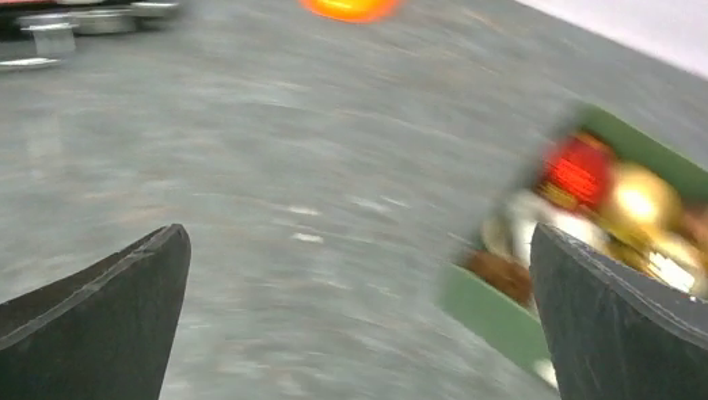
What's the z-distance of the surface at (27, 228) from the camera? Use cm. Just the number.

43.9

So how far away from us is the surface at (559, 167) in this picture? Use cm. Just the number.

41.2

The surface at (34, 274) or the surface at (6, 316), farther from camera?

surface at (34, 274)

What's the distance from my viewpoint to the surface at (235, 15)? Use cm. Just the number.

56.5

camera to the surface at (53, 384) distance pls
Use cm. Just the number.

8.8

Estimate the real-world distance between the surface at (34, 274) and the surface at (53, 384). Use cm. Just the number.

38.2

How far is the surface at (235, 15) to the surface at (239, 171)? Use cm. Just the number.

18.3

